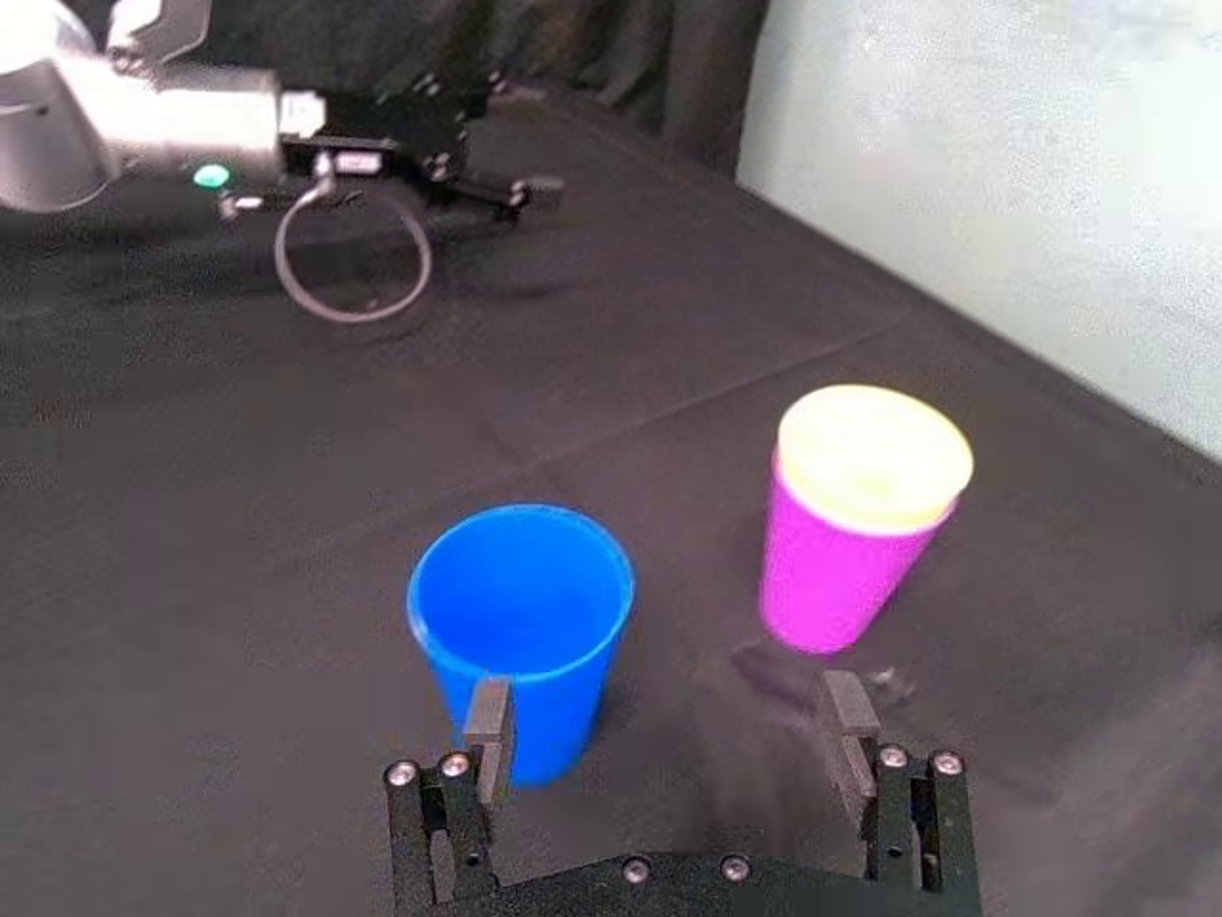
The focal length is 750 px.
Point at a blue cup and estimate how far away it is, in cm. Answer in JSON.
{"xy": [520, 597], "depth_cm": 26.5}
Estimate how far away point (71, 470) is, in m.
0.354
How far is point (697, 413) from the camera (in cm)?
42.1
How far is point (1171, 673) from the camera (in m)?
0.310
